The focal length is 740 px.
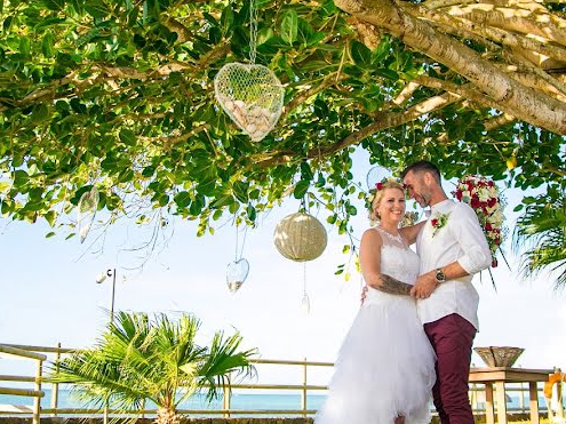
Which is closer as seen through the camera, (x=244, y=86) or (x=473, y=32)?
(x=244, y=86)

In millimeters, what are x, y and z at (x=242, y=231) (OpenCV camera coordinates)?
(-388, 185, 7140)

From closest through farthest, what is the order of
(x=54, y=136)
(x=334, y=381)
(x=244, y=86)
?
(x=244, y=86) < (x=334, y=381) < (x=54, y=136)

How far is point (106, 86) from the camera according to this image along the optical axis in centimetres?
520

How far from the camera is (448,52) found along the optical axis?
4.03 m

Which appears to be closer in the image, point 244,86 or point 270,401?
point 244,86

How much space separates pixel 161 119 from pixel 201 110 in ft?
2.74

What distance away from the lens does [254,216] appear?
19.4 feet

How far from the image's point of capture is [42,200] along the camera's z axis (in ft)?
18.5

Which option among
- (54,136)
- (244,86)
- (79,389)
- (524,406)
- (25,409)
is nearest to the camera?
(244,86)

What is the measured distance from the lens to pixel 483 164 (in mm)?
7156

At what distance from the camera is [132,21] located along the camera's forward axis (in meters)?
4.12

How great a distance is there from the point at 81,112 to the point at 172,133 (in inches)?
67.4

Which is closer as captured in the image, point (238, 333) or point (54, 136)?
point (54, 136)

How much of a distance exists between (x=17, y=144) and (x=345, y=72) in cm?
225

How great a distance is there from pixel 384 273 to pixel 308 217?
4.73 feet

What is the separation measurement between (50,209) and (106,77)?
2108mm

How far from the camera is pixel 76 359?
8.38 meters

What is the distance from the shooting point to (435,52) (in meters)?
4.02

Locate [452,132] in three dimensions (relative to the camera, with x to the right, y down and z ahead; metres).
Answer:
(1.52, -0.72, 6.61)

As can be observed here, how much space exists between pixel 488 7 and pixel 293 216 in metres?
2.10

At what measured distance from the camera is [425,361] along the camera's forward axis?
4046 millimetres

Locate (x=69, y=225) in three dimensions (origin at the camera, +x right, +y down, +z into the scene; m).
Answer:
(-2.06, 0.13, 7.08)
